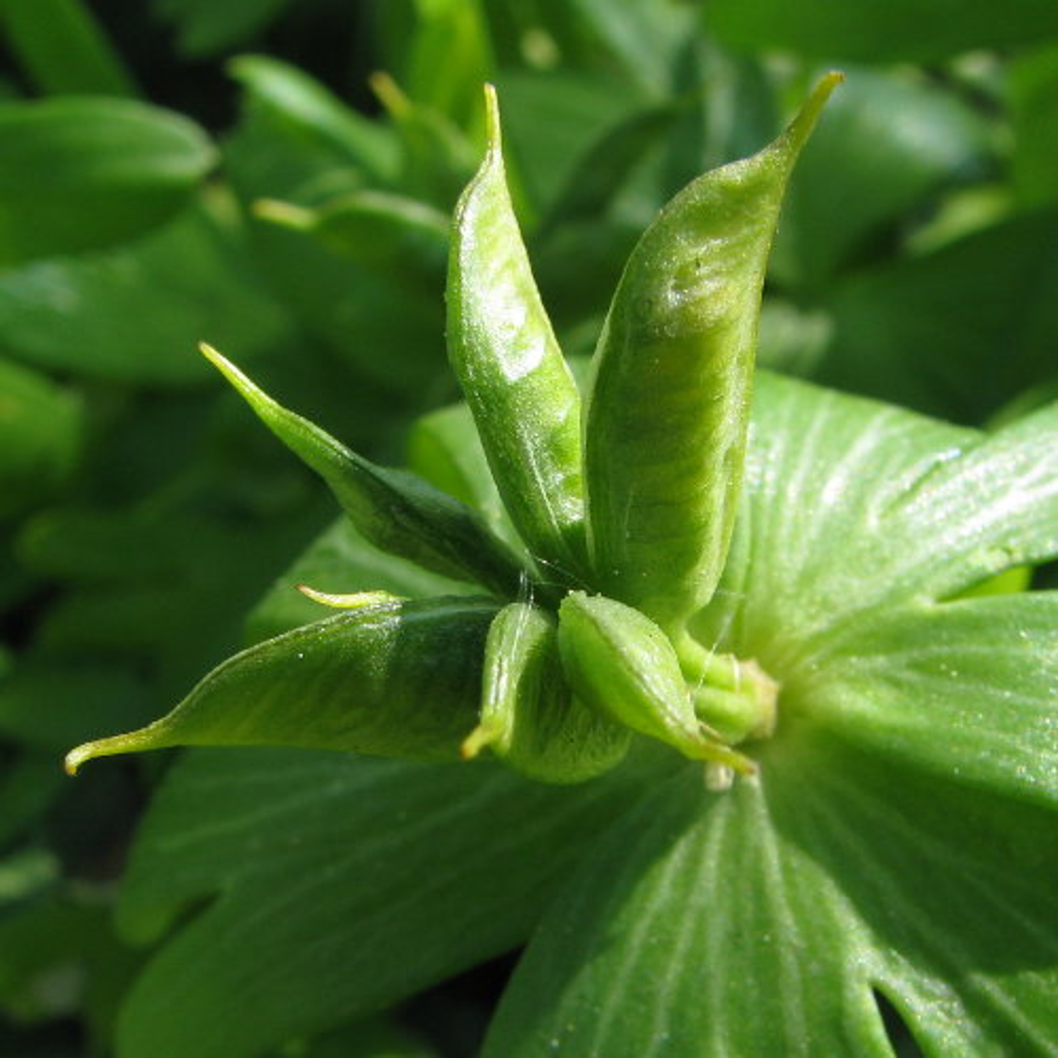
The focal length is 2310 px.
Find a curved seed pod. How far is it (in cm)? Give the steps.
Position in the image: (682, 384)
Opposite edges: (631, 604), (830, 75)
Apparent size = √((830 - 631)² + (604 - 75)²) = 565 px
Physical size ≈ 1.5 cm
Distance = focal length · physical size / apparent size = 2310 · 1.5 / 565 = 6.1 cm
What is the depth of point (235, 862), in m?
0.08
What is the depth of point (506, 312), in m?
0.07
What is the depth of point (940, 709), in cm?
6.9
